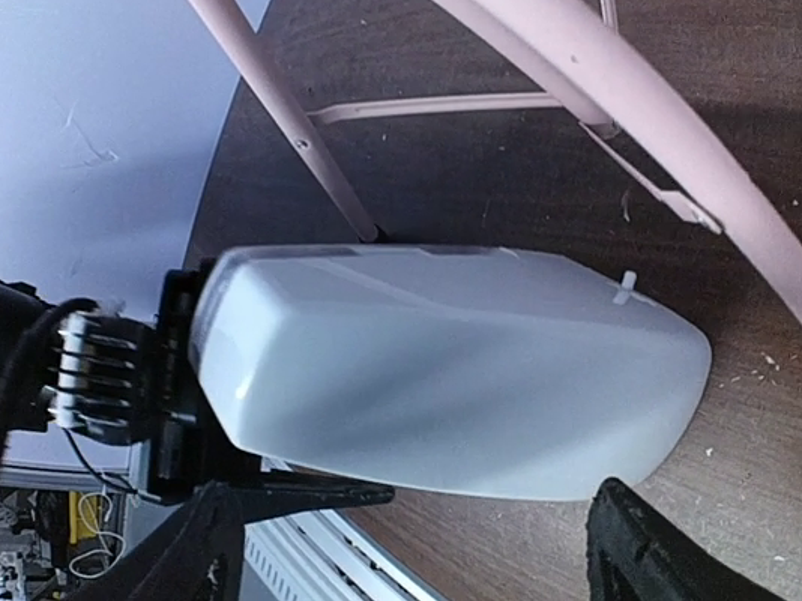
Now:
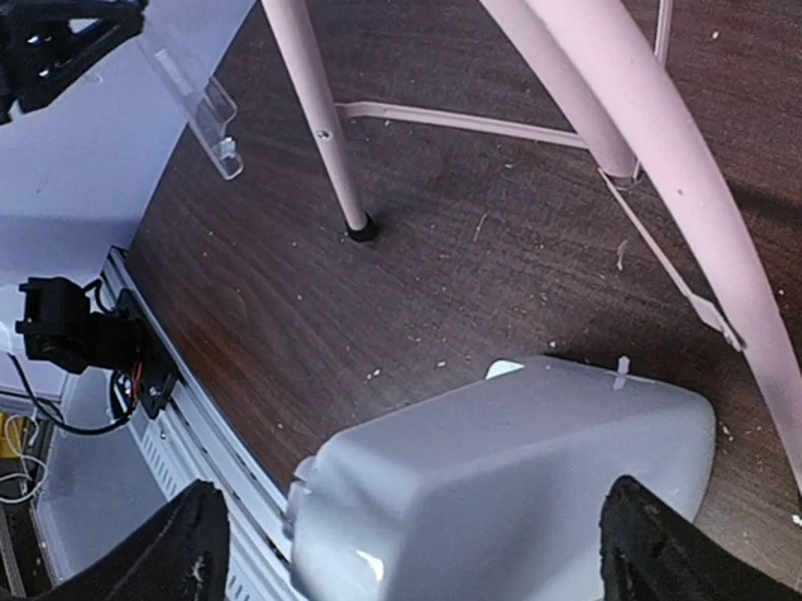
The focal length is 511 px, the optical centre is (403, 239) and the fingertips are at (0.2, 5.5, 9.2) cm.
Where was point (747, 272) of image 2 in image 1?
[700, 145]
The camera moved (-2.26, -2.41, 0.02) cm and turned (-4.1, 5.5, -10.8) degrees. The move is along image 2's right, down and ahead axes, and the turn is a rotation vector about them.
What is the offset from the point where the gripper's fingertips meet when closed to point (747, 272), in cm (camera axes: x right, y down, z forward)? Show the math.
Match in image 1: (700, 145)
Lens distortion: too large to triangulate
Depth: about 9.3 cm
Right of the camera: about 7.5 cm
Down from the camera: about 0.7 cm
Offset = (right, down, depth) - fingertips = (7.5, 0.7, 9.3) - (0.2, 5.5, 9.2) = (7.3, -4.8, 0.1) cm
Between the fingers? no
